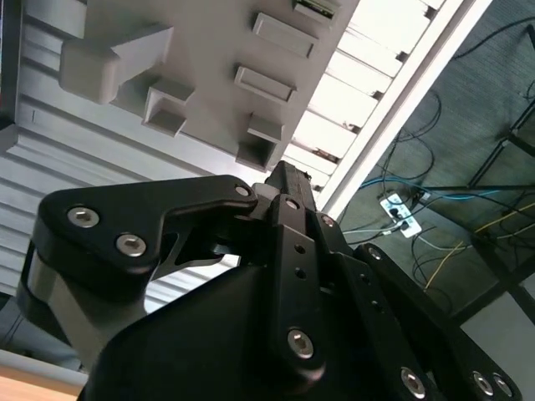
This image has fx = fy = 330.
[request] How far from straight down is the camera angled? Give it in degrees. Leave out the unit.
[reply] 35
